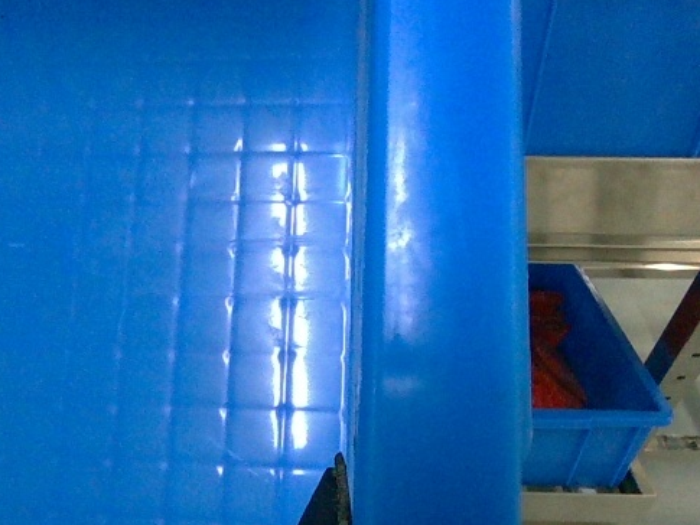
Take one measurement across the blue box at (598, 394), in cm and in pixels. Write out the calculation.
Physical size ≈ 30.8 cm
Edge pixels: (595, 486), (602, 300)
Size in the image = √((602 - 595)² + (486 - 300)²) = 186 px
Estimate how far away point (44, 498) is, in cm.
21.3
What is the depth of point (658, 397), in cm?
82.8
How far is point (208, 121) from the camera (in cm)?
24.0
